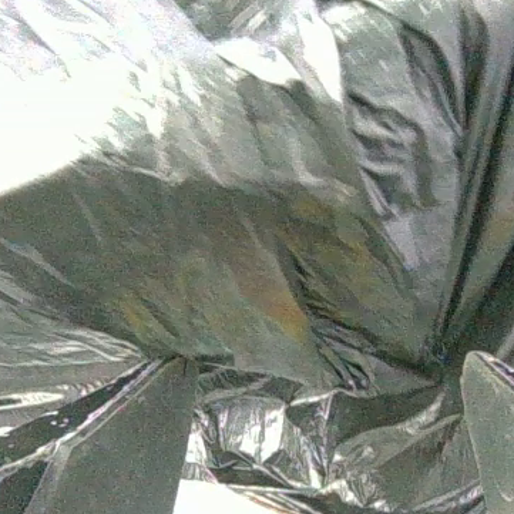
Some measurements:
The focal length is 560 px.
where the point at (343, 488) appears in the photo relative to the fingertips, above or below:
below
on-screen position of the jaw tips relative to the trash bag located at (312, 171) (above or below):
below
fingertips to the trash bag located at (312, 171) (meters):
0.07
